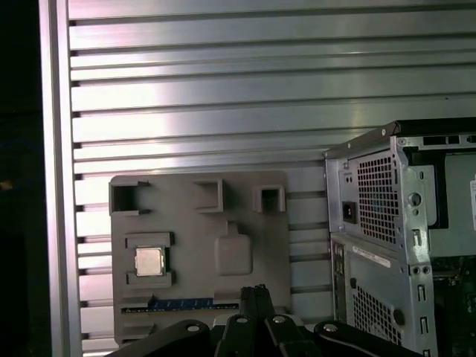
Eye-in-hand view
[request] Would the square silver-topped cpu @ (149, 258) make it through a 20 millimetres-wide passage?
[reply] Nope
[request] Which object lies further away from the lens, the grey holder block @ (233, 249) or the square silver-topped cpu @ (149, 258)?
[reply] square silver-topped cpu
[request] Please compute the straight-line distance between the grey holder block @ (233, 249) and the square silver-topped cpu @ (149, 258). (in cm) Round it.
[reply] 16
